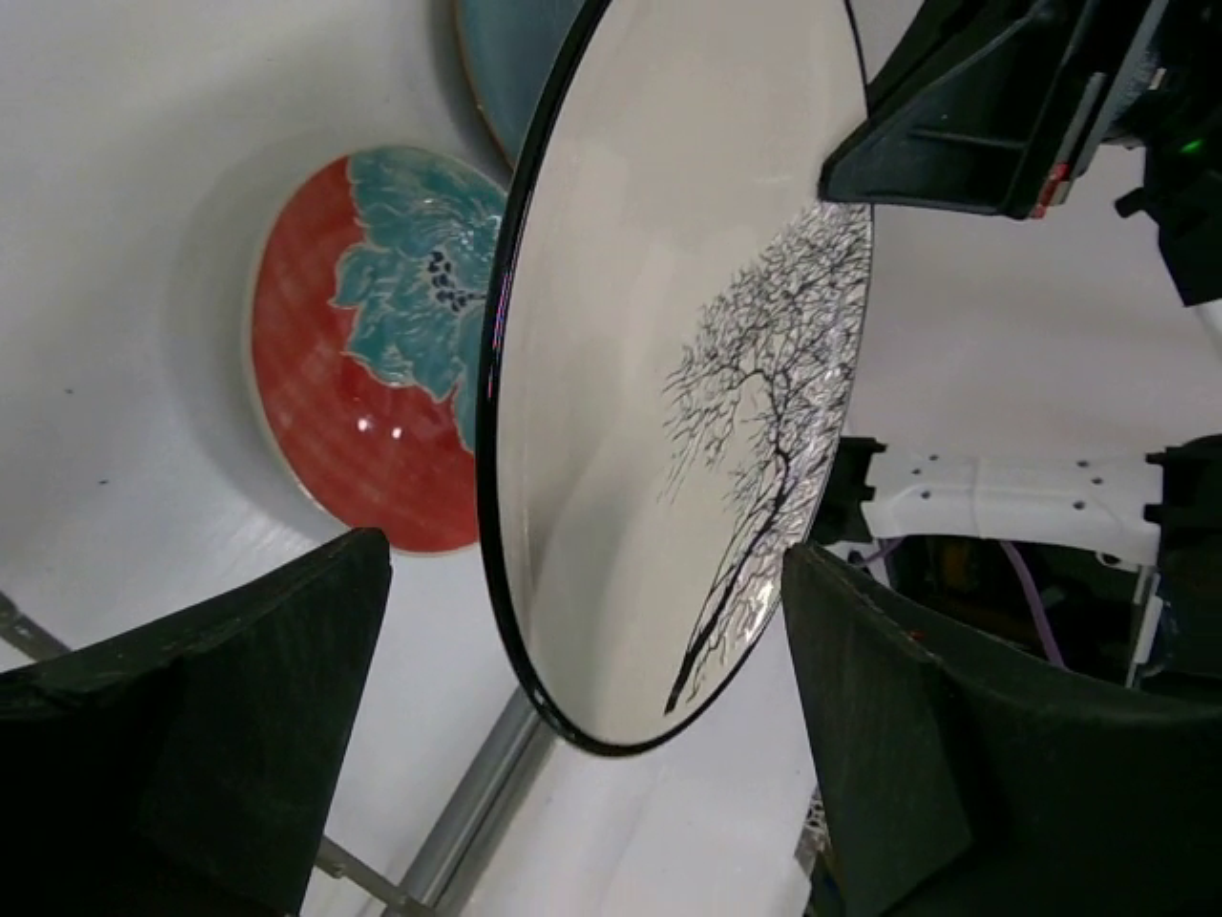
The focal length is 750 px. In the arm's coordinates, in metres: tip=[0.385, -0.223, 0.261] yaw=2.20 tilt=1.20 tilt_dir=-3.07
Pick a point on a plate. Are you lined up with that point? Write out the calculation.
Plate: pixel (676, 300)
Going straight down, the gripper lands at: (553, 546)
Offset right in the picture: about 0.044 m
Offset up in the picture: about 0.059 m
Picture right, in the arm's axes = (cos(yaw), sin(yaw)) = (cos(2.20), sin(2.20)) = (-0.589, 0.808)
Picture up, in the arm's axes = (-sin(yaw), cos(yaw)) = (-0.808, -0.589)
Move = offset right * picture right + offset up * picture up = 0.044 * (-0.589, 0.808) + 0.059 * (-0.808, -0.589) = (-0.074, 0.001) m
New position = tip + move = (0.385, -0.223) + (-0.074, 0.001) = (0.311, -0.222) m
Length of the move = sqrt((-0.074)^2 + 0.001^2) = 0.074 m
Lined up (within 0.02 m)? 0.074 >= 0.02, so no
